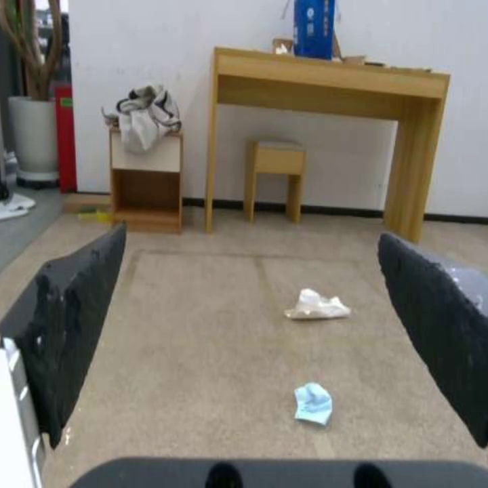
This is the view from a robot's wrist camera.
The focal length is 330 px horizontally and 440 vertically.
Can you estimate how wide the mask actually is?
I'd estimate 3.9 inches.
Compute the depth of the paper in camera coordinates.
Somewhere near 49.9 inches.
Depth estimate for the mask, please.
Maybe 35.7 inches.
